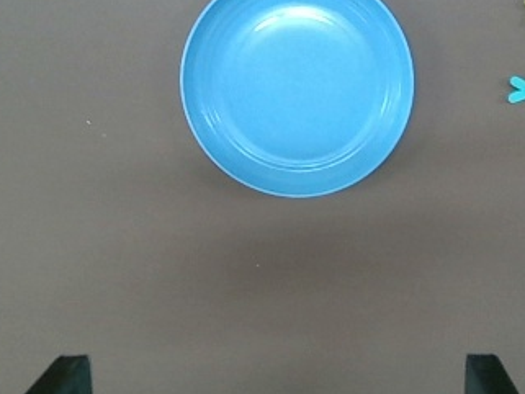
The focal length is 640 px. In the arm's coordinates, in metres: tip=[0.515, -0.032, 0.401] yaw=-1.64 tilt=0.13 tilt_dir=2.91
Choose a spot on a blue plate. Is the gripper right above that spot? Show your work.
Blue plate: pixel (295, 61)
Going straight down, the gripper lands at: (318, 99)
Error right in the image: about -0.019 m
Error up in the image: about 0.034 m
Image right, in the arm's axes = (cos(yaw), sin(yaw)) = (cos(-1.64), sin(-1.64)) = (-0.069, -0.998)
Image up, in the arm's axes = (-sin(yaw), cos(yaw)) = (0.998, -0.069)
Move = error right * image right + error up * image up = -0.019 * (-0.069, -0.998) + 0.034 * (0.998, -0.069) = (0.035, 0.017) m
Target = tip + move = (0.515, -0.032) + (0.035, 0.017) = (0.550, -0.015) m
Distance to move = sqrt(0.035^2 + 0.017^2) = 0.039 m
Lined up (within 0.02 m)? 0.039 >= 0.02, so no
